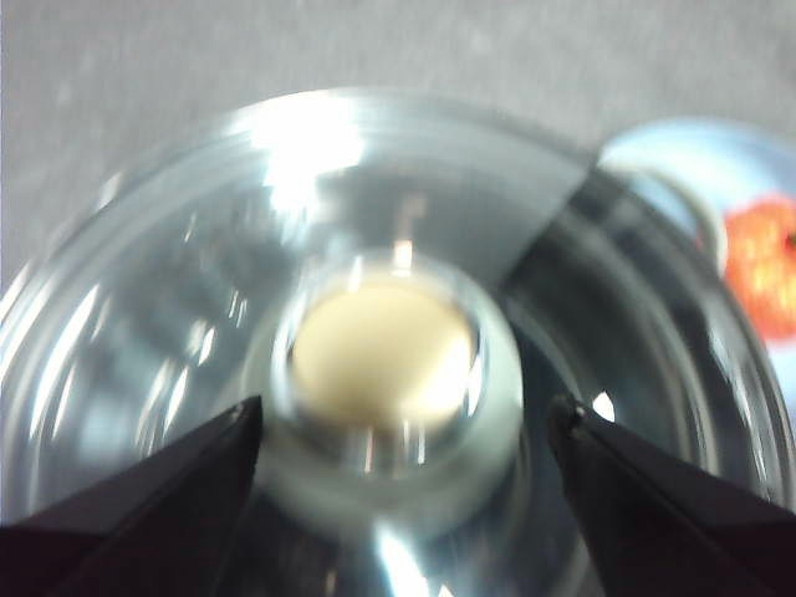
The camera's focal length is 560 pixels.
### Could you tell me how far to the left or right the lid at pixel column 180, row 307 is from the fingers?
Left by 82 millimetres

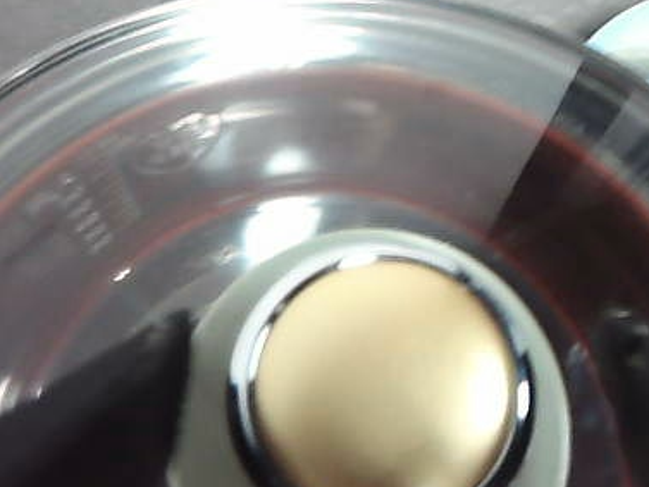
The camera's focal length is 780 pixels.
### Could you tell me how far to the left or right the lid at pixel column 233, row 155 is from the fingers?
Left by 46 millimetres

